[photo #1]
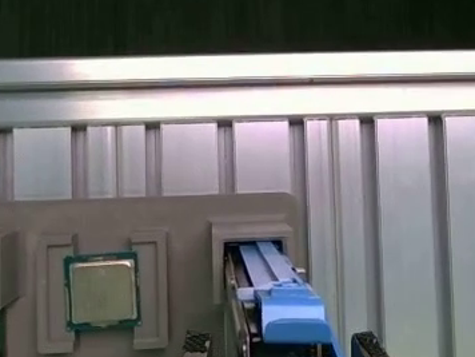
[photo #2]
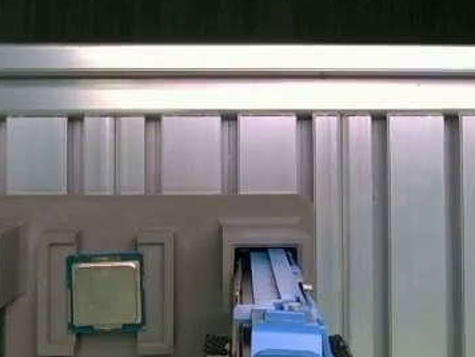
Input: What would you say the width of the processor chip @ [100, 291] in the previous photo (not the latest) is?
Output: 3.5 cm
